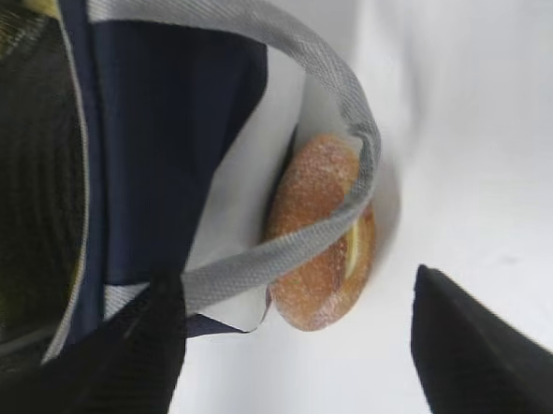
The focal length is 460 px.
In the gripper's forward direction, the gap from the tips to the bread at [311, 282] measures 10.5 cm.
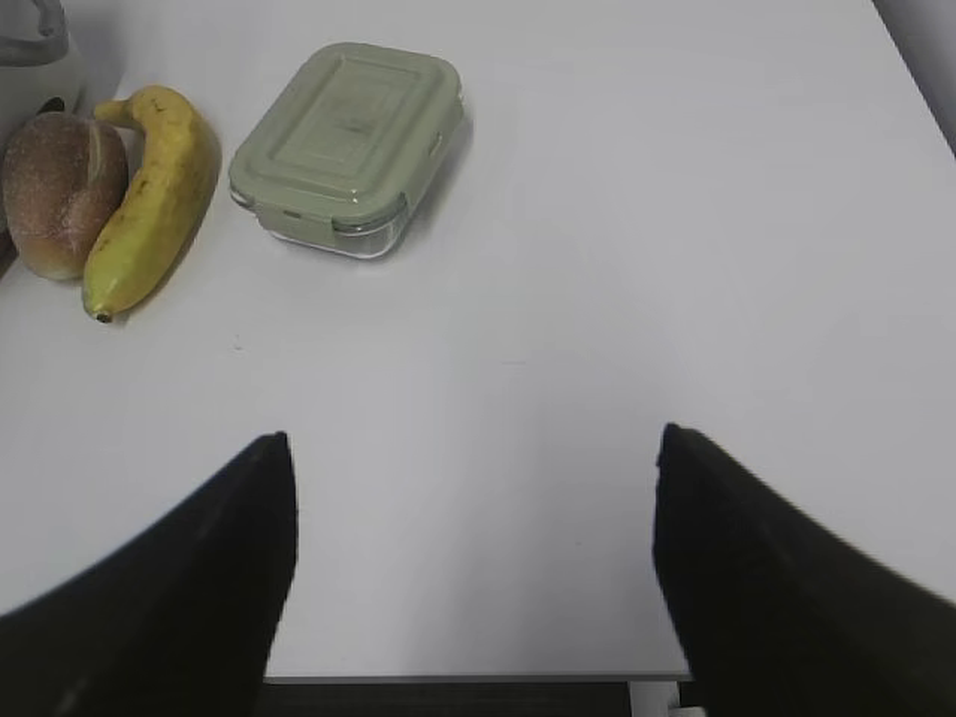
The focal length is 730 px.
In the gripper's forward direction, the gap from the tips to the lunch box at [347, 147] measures 31.1 cm.
